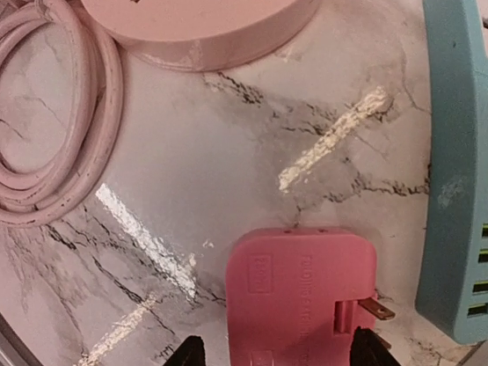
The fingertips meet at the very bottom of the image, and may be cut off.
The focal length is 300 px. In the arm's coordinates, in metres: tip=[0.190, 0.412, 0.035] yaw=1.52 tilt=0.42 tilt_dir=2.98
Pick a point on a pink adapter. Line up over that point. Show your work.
Pink adapter: pixel (301, 309)
Spot straight below the gripper: (273, 338)
Gap right in the image ≈ 0.010 m
Gap up in the image ≈ 0.012 m
Image right, in the arm's axes = (cos(yaw), sin(yaw)) = (cos(1.52), sin(1.52)) = (0.051, 0.999)
Image up, in the arm's axes = (-sin(yaw), cos(yaw)) = (-0.999, 0.051)
Move = gap right × image right + gap up × image up = 0.010 × (0.051, 0.999) + 0.012 × (-0.999, 0.051) = (-0.011, 0.011) m
Goal = tip + move = (0.190, 0.412) + (-0.011, 0.011) = (0.179, 0.423) m
Length of the move = √((-0.011)² + 0.011²) = 0.016 m
Lined up before the move (within 0.02 m)? 0.016 < 0.02, so yes
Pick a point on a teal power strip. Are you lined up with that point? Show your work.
Teal power strip: pixel (485, 156)
Spot straight below the gripper: (273, 338)
Gap right in the image ≈ 0.076 m
Gap up in the image ≈ 0.066 m
Image right, in the arm's axes = (cos(yaw), sin(yaw)) = (cos(1.52), sin(1.52)) = (0.051, 0.999)
Image up, in the arm's axes = (-sin(yaw), cos(yaw)) = (-0.999, 0.051)
Move = gap right × image right + gap up × image up = 0.076 × (0.051, 0.999) + 0.066 × (-0.999, 0.051) = (-0.062, 0.079) m
Goal = tip + move = (0.190, 0.412) + (-0.062, 0.079) = (0.128, 0.491) m
Length of the move = √((-0.062)² + 0.079²) = 0.100 m
Lined up (within 0.02 m)? 0.100 ≥ 0.02, so no
